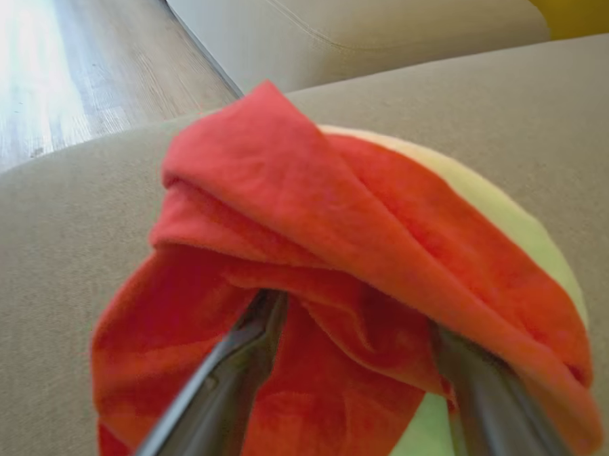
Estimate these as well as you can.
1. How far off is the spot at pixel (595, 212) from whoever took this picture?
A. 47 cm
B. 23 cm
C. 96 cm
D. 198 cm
B. 23 cm
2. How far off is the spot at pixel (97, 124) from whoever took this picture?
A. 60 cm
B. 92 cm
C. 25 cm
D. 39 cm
B. 92 cm
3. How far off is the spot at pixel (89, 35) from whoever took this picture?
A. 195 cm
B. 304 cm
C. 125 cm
C. 125 cm
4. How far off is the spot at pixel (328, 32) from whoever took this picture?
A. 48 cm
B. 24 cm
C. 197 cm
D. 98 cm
A. 48 cm
